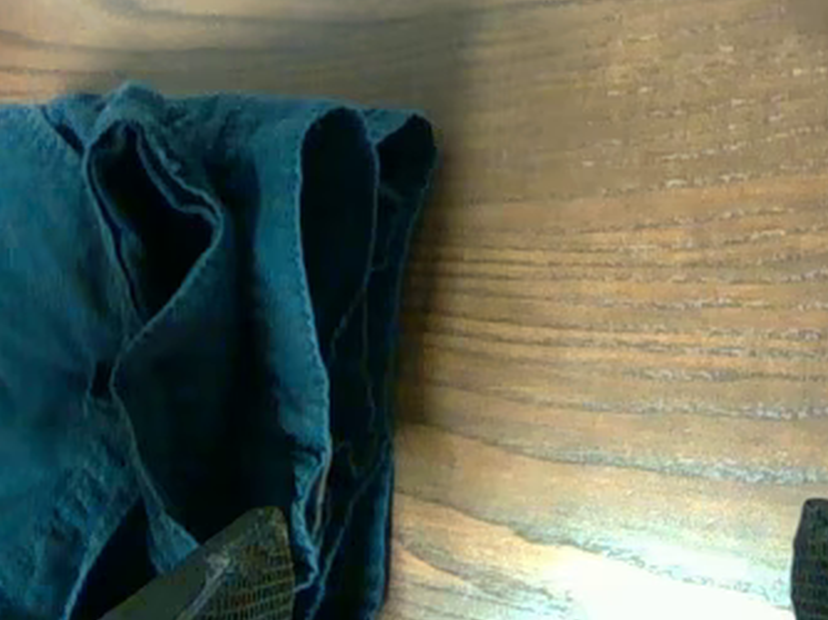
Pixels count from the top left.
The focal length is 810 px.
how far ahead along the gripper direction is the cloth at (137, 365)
About 4.8 inches.

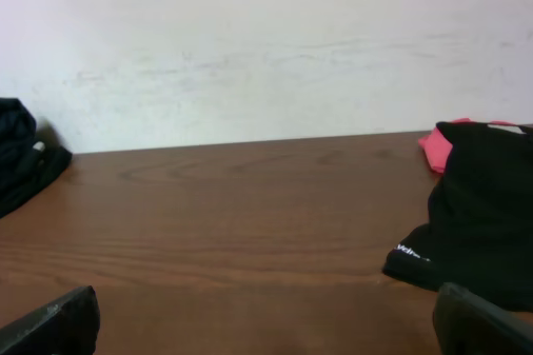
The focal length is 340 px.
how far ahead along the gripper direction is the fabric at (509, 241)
About 7.9 inches.

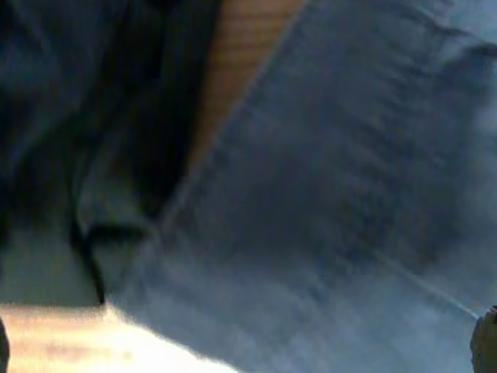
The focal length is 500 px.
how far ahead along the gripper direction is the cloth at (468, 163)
About 3.2 inches.

